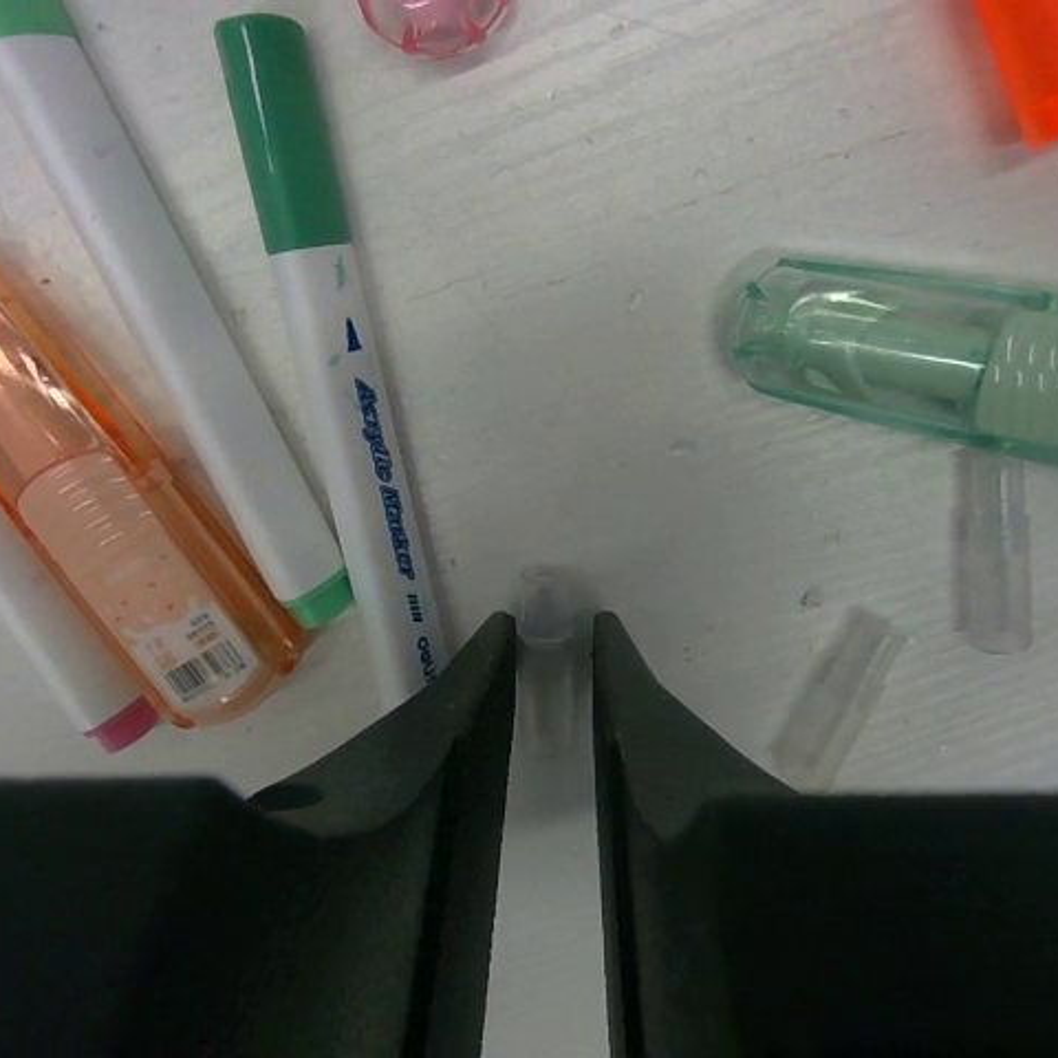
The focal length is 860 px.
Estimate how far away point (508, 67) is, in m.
0.123
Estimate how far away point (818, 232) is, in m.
0.130
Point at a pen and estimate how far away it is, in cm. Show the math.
Pixel: (272, 87)
Edges: (298, 365), (373, 347)
Size in the image = √((373 - 298)² + (365 - 347)²) = 77 px
Actual size ≈ 1.1 cm
Depth = focal length · actual size / size in the image = 860 · 1.1 / 77 = 12.3 cm
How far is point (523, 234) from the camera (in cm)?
13.0
